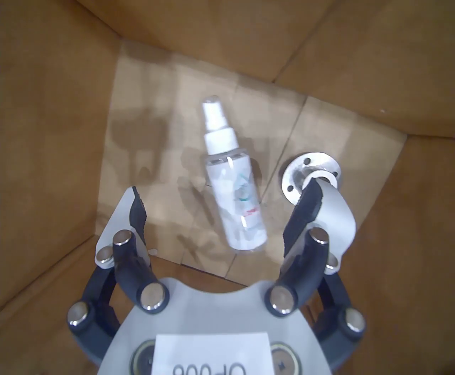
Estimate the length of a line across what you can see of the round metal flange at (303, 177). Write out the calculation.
Physical span ≈ 5.8 cm
Edge pixels: (281, 186), (338, 164)
Apparent span = √((338 - 281)² + (186 - 164)²) = 61 px
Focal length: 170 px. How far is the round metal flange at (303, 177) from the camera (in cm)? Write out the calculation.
Distance from the camera = focal length · physical span / apparent span = 170 · 5.8 / 61 = 16.2 cm
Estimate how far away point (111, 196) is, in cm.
19.8
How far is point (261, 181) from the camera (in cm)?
17.7
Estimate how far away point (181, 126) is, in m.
0.17
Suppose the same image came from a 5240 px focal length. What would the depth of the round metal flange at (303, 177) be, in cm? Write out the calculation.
Distance from the camera = focal length · physical span / apparent span = 5240 · 5.8 / 61 = 498.2 cm
